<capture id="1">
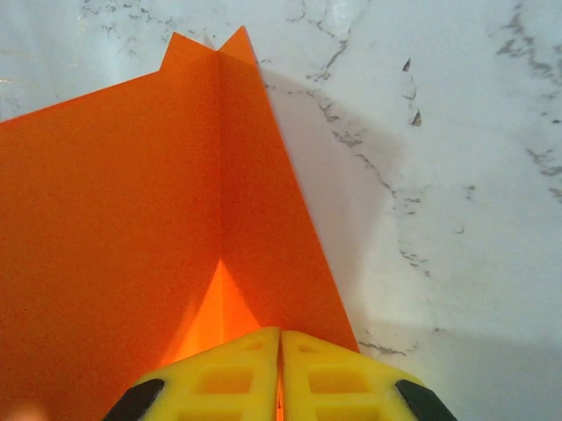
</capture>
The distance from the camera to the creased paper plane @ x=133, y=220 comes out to 3 in.
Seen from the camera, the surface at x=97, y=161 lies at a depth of 3 in.
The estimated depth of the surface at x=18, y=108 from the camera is 8 in.
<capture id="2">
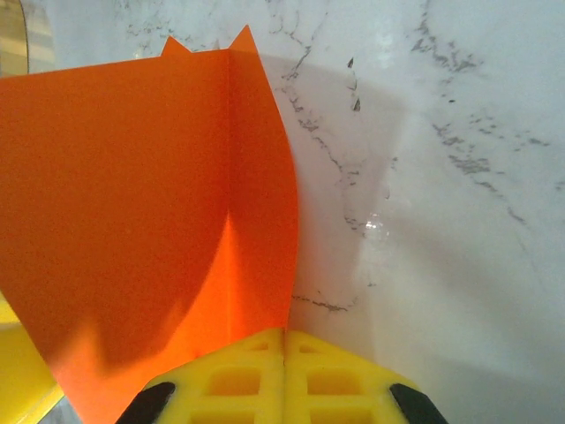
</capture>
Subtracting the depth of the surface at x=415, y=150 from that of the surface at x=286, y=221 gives 1 in.
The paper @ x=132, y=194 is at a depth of 3 in.
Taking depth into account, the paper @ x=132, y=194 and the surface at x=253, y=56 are 2 in apart.
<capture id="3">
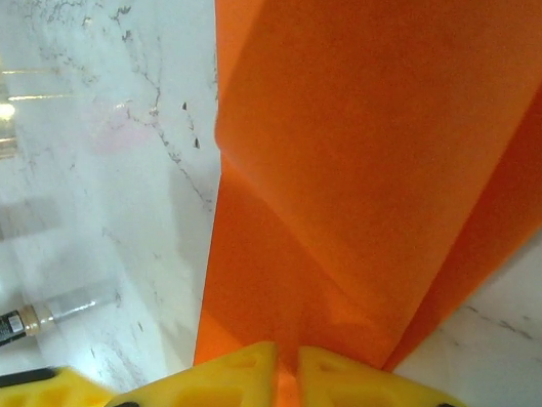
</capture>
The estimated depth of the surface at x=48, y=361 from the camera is 22 in.
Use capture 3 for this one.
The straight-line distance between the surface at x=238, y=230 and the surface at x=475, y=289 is 2 in.
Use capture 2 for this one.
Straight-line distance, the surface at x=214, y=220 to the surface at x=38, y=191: 2 in.
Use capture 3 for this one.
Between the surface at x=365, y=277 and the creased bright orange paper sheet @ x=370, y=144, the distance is 1 in.
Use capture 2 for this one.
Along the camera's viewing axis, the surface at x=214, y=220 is 4 in out.
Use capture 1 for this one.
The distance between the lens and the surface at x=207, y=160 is 4 in.
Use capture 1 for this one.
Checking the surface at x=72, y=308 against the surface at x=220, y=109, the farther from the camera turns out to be the surface at x=220, y=109.
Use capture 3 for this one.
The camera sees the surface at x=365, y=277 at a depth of 3 in.
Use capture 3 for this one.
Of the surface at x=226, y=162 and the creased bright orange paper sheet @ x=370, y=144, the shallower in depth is the creased bright orange paper sheet @ x=370, y=144.
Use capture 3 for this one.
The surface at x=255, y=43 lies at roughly 3 in from the camera.
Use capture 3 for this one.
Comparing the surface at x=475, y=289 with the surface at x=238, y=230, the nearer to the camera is the surface at x=475, y=289.
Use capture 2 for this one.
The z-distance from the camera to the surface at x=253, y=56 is 4 in.
